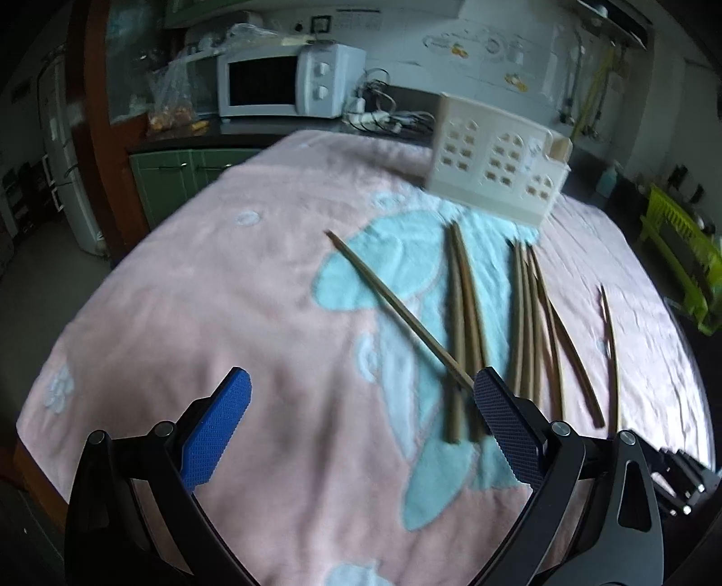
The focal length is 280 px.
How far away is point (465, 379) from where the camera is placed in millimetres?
171

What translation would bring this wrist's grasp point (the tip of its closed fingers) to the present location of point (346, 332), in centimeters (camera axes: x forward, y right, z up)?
(6.2, -1.2, 0.6)

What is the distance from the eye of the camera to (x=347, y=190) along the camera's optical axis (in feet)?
1.110

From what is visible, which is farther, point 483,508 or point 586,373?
point 586,373

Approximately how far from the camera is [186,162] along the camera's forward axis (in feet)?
2.246

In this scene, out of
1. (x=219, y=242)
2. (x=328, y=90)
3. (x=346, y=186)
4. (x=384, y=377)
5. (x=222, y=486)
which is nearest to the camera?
(x=222, y=486)

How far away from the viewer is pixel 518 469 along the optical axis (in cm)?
6.3

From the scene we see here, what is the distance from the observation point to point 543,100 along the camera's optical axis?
0.723 m

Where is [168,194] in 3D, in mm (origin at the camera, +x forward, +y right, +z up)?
(786, -710, 352)

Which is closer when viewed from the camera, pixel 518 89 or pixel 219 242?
pixel 219 242

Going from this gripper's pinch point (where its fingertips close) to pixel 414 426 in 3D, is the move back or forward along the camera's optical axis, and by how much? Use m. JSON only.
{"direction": "forward", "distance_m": 0.021}

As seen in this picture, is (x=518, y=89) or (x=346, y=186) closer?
(x=346, y=186)

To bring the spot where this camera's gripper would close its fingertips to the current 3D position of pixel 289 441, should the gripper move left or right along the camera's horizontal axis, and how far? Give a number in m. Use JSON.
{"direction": "left", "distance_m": 0.041}

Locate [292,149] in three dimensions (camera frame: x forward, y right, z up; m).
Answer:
(0.449, -0.131, 0.258)

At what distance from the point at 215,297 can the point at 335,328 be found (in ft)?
0.329

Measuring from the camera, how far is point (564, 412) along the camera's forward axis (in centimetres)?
15.3

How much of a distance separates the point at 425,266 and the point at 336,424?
6.41 inches

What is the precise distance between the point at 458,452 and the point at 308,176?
0.366m

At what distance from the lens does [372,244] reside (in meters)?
0.264

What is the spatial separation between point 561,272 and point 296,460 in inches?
13.17

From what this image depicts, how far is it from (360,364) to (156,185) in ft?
3.485

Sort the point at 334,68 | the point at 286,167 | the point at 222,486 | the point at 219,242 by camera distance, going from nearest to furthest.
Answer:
the point at 222,486 → the point at 219,242 → the point at 286,167 → the point at 334,68

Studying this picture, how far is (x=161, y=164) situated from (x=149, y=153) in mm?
80

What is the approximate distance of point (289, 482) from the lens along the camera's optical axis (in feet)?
0.389

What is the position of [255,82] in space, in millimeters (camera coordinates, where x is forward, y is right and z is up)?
(639, -339, 656)

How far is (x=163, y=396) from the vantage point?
0.137 meters

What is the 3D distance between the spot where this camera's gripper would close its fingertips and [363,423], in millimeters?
46
